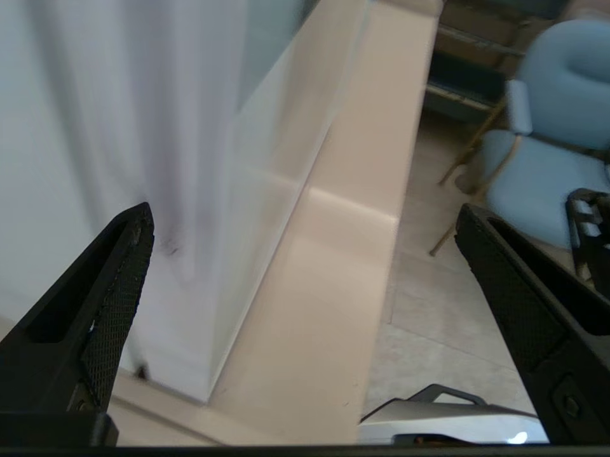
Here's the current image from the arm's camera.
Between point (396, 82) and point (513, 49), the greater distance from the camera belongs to point (513, 49).
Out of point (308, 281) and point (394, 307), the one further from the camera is point (394, 307).
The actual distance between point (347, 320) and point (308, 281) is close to 49 mm.
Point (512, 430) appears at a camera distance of 1075 mm.
